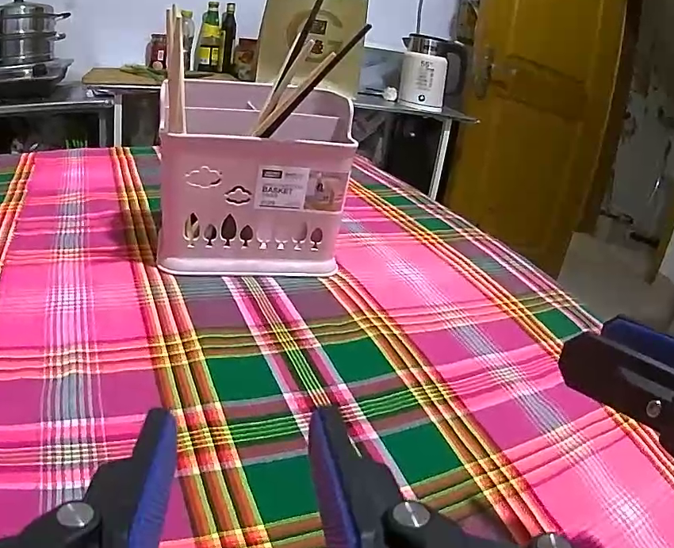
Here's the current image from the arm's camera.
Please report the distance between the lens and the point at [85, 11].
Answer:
Approx. 130.5 centimetres.
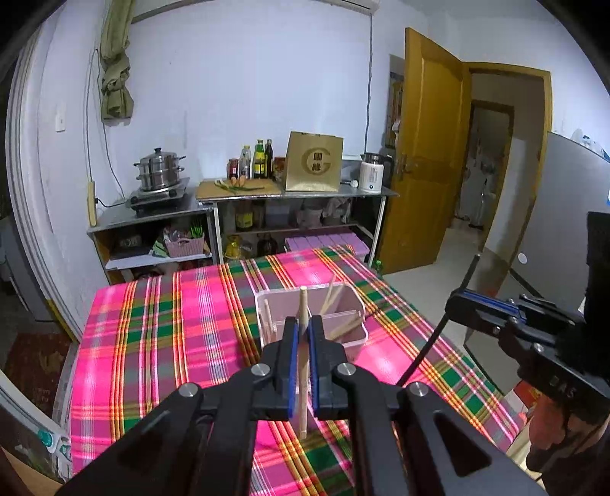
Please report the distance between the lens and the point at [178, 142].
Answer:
Approx. 119.9 centimetres.
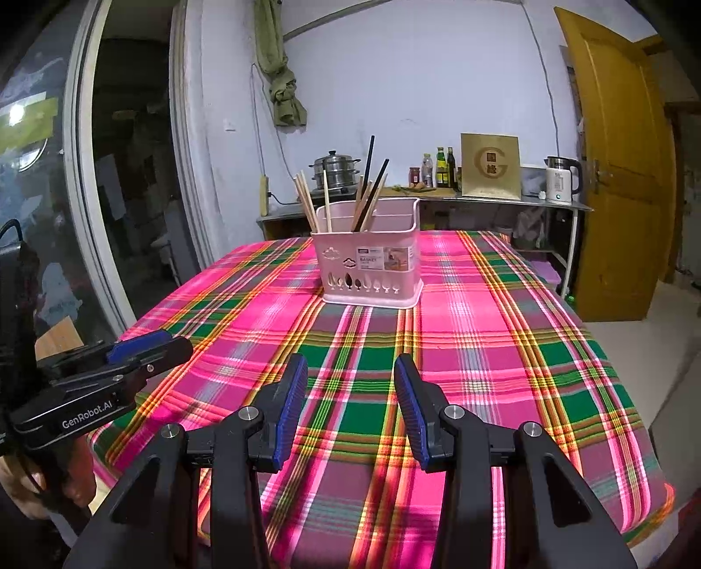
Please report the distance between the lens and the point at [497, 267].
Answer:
Approx. 44.5 centimetres.
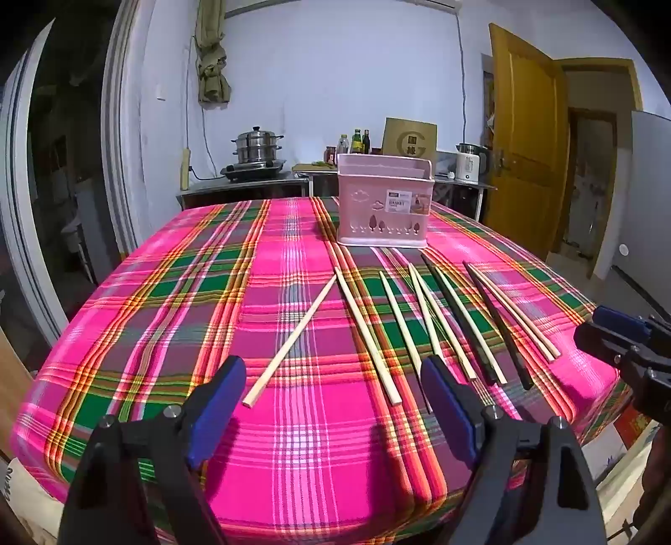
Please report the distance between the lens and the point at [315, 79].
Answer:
Approx. 128.1 centimetres.
